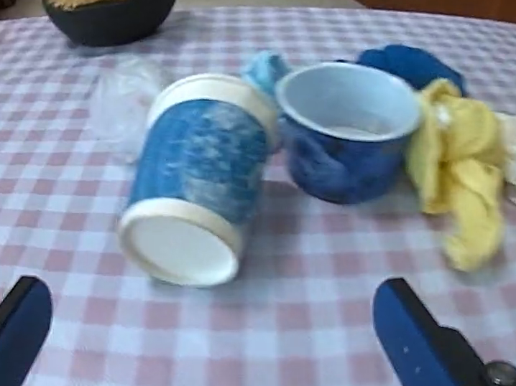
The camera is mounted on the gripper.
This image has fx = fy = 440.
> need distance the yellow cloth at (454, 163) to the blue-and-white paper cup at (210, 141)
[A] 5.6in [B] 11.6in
[A]
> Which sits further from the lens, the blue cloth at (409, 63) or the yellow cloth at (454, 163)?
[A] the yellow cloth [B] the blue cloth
[B]
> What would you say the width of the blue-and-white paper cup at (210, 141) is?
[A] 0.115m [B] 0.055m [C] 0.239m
[B]
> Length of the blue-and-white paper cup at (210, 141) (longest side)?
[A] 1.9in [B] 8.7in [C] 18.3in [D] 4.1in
[D]
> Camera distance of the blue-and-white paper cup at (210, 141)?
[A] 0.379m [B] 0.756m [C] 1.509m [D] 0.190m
[D]
